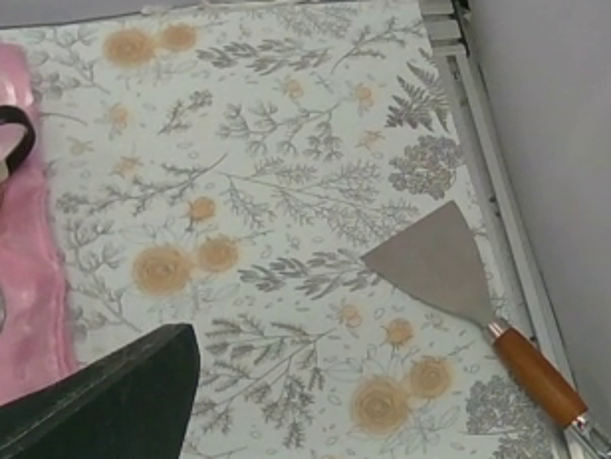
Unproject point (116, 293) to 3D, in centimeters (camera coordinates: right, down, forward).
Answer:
(-12.9, 4.4, 56.5)

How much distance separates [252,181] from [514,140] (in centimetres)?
21.9

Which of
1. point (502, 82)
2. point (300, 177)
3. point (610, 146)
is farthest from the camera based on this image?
point (502, 82)

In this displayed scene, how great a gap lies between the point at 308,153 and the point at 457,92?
147 mm

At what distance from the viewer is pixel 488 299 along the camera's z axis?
0.56 m

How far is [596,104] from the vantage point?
49.3 centimetres

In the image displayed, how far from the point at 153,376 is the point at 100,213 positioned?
48.1 cm

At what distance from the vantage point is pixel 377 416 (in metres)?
0.53

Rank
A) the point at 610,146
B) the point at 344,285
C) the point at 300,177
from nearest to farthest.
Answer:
1. the point at 610,146
2. the point at 344,285
3. the point at 300,177

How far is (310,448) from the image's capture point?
51.8 cm

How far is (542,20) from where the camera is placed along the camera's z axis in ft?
1.85

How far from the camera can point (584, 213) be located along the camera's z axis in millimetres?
528

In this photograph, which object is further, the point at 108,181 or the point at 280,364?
the point at 108,181

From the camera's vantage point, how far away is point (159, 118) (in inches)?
24.91

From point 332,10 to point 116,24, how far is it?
0.18 metres

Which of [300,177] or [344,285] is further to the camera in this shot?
[300,177]

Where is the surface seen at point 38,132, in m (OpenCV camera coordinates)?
(-0.198, -0.073, 0.621)

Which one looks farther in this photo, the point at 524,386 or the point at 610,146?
the point at 524,386

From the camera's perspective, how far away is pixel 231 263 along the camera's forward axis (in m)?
0.58

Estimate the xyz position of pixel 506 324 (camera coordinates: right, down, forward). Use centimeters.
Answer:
(14.4, 6.8, 54.3)

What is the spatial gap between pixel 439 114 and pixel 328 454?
11.49 inches

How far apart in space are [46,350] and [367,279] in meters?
0.22

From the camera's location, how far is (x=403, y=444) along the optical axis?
519 millimetres
